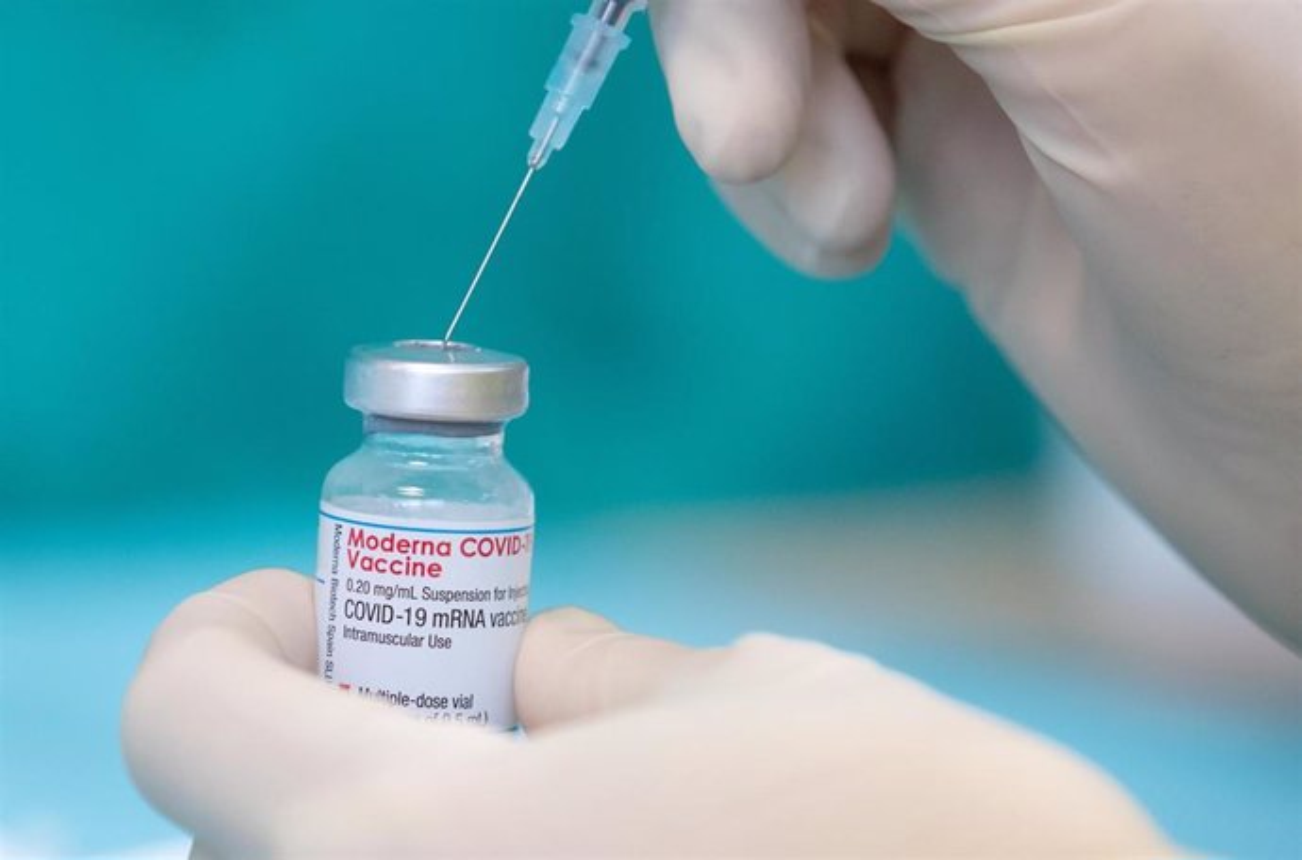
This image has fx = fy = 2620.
> Work out how far the vaccine vial located at 429,534 is from the camera's viewpoint. No need to be exact. Spell it out.
twenty-eight centimetres
> Tell me the distance from the viewpoint to the vial metal cap located at 436,381. No need to be exact. Spell it out.
twenty-eight centimetres
> Is distance camera to point 1295,574 smaller than 10 centimetres? Write 1 for yes and 0 for no.
0
> I'd like the distance from the camera to the vial label located at 423,611. No need to be exact. Spell it out.
twenty-eight centimetres
> What's the depth to point 1270,14? No need to be exact. Spell it out.
twenty-nine centimetres
> Give an estimate of the distance between the vial label located at 423,611 and point 1248,361. No need to be exact. Spell it out.
eleven centimetres
> what depth is point 1170,202 at
No need to be exact. Spell it out.
thirty centimetres
